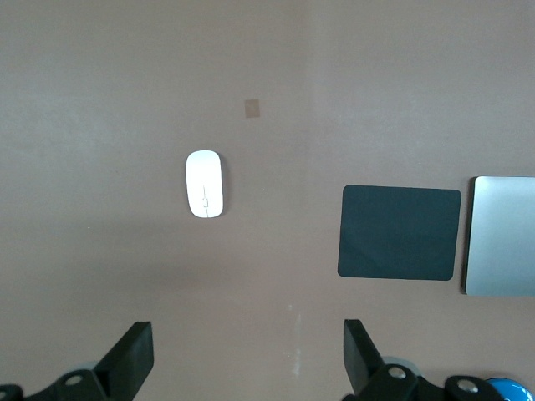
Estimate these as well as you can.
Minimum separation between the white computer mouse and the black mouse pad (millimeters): 203
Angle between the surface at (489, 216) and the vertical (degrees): 90
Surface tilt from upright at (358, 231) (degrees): 90
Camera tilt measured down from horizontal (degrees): 83
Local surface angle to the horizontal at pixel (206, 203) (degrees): 1
